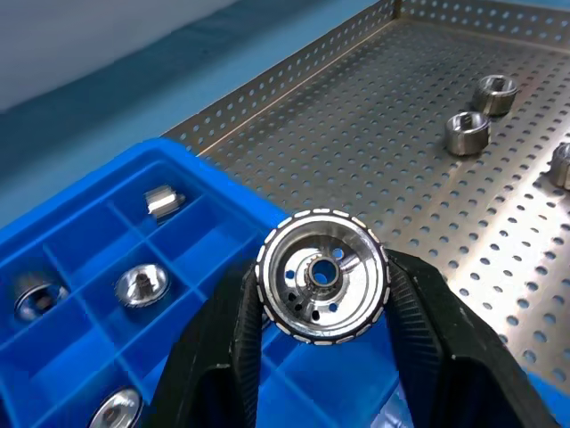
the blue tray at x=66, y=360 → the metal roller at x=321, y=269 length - 205 mm
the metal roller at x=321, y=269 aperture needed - 34 mm
